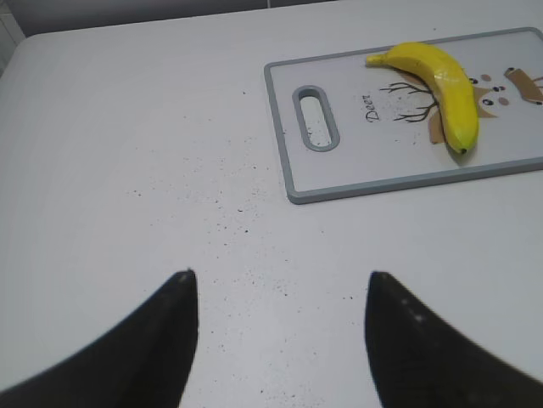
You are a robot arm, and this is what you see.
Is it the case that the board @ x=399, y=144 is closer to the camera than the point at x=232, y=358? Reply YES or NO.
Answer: NO
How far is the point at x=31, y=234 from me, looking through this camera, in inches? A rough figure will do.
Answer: 16
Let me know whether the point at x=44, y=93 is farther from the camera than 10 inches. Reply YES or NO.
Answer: YES
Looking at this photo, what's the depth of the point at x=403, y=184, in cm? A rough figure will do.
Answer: 41
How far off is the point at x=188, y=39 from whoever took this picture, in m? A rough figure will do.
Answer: 0.60
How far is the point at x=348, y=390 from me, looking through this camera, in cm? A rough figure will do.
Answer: 30
